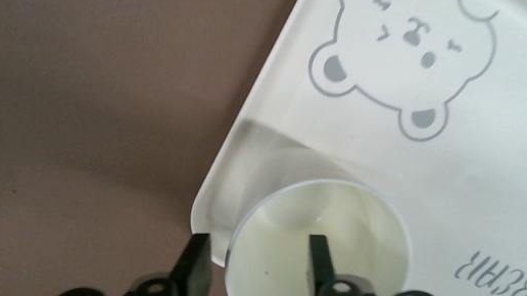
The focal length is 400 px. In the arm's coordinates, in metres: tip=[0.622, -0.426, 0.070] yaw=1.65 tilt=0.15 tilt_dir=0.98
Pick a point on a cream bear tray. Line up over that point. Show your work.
Cream bear tray: at (417, 67)
Spot straight below the gripper: (253, 230)
Error right in the image ≈ 0.100 m
Error up in the image ≈ 0.078 m
Image right, in the arm's axes = (cos(yaw), sin(yaw)) = (cos(1.65), sin(1.65)) = (-0.079, 0.997)
Image up, in the arm's axes = (-sin(yaw), cos(yaw)) = (-0.997, -0.079)
Move = error right × image right + error up × image up = 0.100 × (-0.079, 0.997) + 0.078 × (-0.997, -0.079) = (-0.086, 0.094) m
New position = tip + move = (0.622, -0.426) + (-0.086, 0.094) = (0.536, -0.332) m
Length of the move = √((-0.086)² + 0.094²) = 0.127 m
Lined up before the move (within 0.02 m)? 0.127 ≥ 0.02, so no
